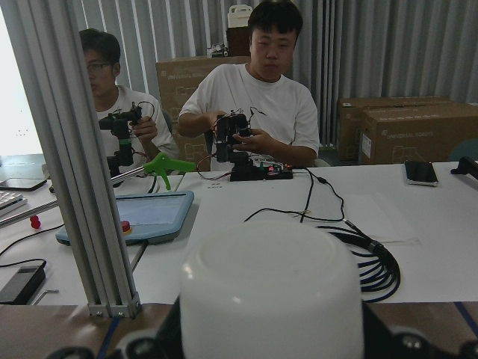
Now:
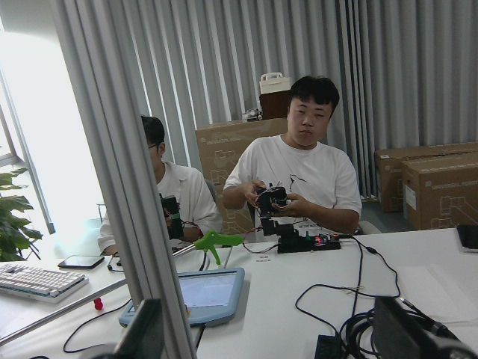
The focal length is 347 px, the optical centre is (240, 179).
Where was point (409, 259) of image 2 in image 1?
[357, 189]
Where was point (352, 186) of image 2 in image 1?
[312, 124]
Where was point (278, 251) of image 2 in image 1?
[231, 179]
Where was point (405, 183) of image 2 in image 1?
[363, 132]
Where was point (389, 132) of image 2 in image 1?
[354, 81]
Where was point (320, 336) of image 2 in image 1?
hidden
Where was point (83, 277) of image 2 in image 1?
[20, 197]
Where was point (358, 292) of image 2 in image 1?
[304, 215]
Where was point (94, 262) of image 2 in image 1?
[35, 184]
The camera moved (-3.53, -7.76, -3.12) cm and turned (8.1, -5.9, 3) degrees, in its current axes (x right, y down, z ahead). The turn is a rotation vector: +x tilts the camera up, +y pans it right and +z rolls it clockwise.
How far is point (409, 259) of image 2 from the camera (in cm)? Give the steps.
Same point in image 1: (357, 189)
Lens distortion: small
With the camera's turn undone = (357, 189) rotated by (-8.1, 5.9, -3) degrees = (402, 233)
Disparity in y = 233 - 259 = -26 px
Pixels from centre = 233 - 179 = 54 px
Depth = (focal length * move down - pixels from centre * move ahead) / disparity = (347 * (-7.76) - 54 * (-3.12)) / (-26) = (-2692.72 - (-168.48)) / (-26) = -2524.24 / (-26) = 97.1 cm
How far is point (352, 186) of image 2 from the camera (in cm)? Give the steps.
Same point in image 1: (312, 124)
Lens distortion: small
With the camera's turn undone = (312, 124) rotated by (-8.1, 5.9, -3) degrees = (347, 168)
Disparity in y = 168 - 186 = -18 px
Pixels from centre = 168 - 179 = -11 px
Depth = (focal length * move down - pixels from centre * move ahead) / disparity = (347 * (-7.76) - (-11) * (-3.12)) / (-18) = (-2692.72 - 34.32) / (-18) = -2727.04 / (-18) = 151.5 cm
